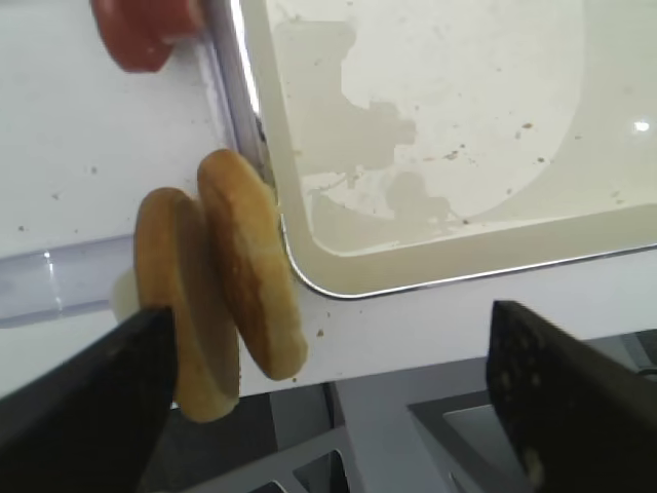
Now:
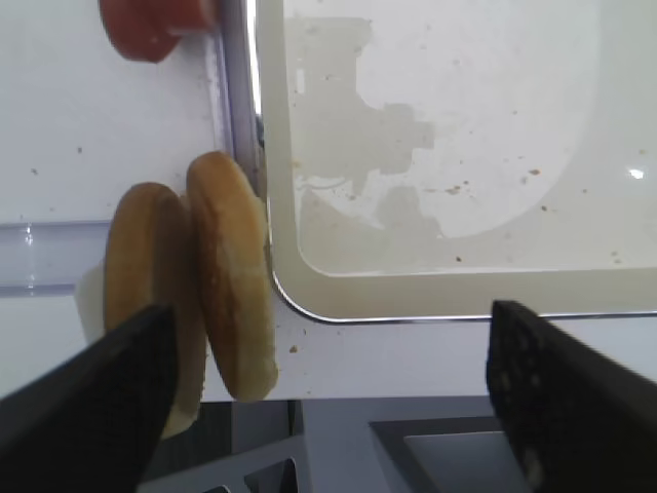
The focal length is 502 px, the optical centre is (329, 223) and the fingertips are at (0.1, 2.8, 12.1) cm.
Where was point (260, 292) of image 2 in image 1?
[279, 268]
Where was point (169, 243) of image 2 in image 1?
[190, 239]
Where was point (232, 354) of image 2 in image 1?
[262, 335]
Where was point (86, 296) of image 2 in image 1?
[119, 299]
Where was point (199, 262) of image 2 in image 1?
[220, 255]
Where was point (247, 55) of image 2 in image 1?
[238, 53]
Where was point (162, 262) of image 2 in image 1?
[187, 255]
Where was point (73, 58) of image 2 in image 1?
[76, 82]
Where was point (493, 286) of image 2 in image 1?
[502, 242]
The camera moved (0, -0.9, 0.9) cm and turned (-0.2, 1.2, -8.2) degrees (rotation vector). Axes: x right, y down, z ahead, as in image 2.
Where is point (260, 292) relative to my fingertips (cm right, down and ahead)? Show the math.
Same point in image 1: (279, 268)
Lens distortion: small
Corrected for the turn = (279, 268) rotated by (0.2, -1.2, 8.2) degrees = (263, 258)
Disparity in y = 258 - 292 = -34 px
Pixels from centre = 258 - 223 = 35 px
Depth = (focal length * move down - pixels from centre * move ahead) / disparity = (502 * (-0.9) - 35 * 0.9) / (-34) = (-451.8 - 31.5) / (-34) = -483.3 / (-34) = 14.2 cm
Right of the camera = (x - centre x) * depth / focal length = (260 - 329) * 14.2 / 502 = -2.0 cm
Down from the camera = (y - centre y) * depth / focal length = (292 - 223) * 14.2 / 502 = 2.0 cm
Offset = (right, down, depth) - fingertips = (-2.0, 2.0, 14.2) - (0.1, 2.8, 12.1) = (-2.1, -0.8, 2.1) cm
Between the fingers? no
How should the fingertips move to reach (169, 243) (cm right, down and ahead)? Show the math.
Same point in image 1: (190, 239)
Lens distortion: small
Corrected for the turn = (190, 239) rotated by (0.2, -1.2, 8.2) degrees = (178, 216)
Disparity in y = 216 - 243 = -27 px
Pixels from centre = 216 - 223 = -7 px
Depth = (focal length * move down - pixels from centre * move ahead) / disparity = (502 * (-0.9) - (-7) * 0.9) / (-27) = (-451.8 - (-6.3)) / (-27) = -445.5 / (-27) = 16.5 cm
Right of the camera = (x - centre x) * depth / focal length = (169 - 329) * 16.5 / 502 = -5.3 cm
Down from the camera = (y - centre y) * depth / focal length = (243 - 223) * 16.5 / 502 = 0.7 cm
Offset = (right, down, depth) - fingertips = (-5.3, 0.7, 16.5) - (0.1, 2.8, 12.1) = (-5.4, -2.1, 4.4) cm
Between the fingers? no
